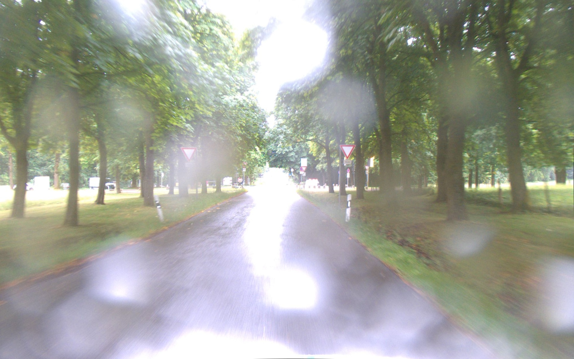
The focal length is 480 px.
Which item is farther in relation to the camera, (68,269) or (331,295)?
(68,269)

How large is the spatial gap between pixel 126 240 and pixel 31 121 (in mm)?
12086

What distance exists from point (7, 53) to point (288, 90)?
57.9 feet

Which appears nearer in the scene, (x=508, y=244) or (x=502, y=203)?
(x=508, y=244)

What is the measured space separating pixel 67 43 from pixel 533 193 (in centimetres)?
2408

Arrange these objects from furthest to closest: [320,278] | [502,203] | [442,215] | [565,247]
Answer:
[502,203], [442,215], [565,247], [320,278]

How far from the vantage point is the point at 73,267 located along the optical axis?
30.1ft

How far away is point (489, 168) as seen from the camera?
158 ft

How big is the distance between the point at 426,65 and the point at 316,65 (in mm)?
7058

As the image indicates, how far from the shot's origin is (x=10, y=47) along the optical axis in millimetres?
11130

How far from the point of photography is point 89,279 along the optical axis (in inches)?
301

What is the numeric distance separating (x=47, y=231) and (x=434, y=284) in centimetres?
1256

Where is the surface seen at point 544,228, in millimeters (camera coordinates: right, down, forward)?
(7947, 1559, 15186)

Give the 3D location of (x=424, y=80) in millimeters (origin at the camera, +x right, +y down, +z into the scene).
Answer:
(6088, -4198, 22104)

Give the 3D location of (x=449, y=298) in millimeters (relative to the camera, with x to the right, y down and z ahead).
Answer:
(1988, 1468, 6092)

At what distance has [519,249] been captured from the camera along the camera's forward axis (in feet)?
35.1

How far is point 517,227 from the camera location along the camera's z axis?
1523 cm

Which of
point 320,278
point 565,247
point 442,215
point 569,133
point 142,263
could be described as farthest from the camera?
point 569,133

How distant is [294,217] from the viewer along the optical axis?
18.4 m

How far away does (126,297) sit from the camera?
644 centimetres

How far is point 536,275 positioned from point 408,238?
19.9ft

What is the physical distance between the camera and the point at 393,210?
2385 cm
